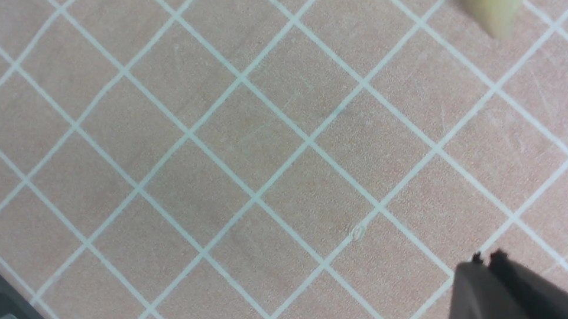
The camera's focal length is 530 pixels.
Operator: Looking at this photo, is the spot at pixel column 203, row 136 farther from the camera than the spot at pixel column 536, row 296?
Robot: Yes
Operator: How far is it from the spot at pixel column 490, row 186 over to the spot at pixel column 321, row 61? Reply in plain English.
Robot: The segment joining the spot at pixel column 490, row 186 and the spot at pixel column 321, row 61 has a length of 0.102m.
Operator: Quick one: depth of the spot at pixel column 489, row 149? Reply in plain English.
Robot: In camera coordinates, the spot at pixel column 489, row 149 has a depth of 0.260m.
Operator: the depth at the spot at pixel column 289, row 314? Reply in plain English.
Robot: Looking through the camera, the spot at pixel column 289, row 314 is about 0.266m away.
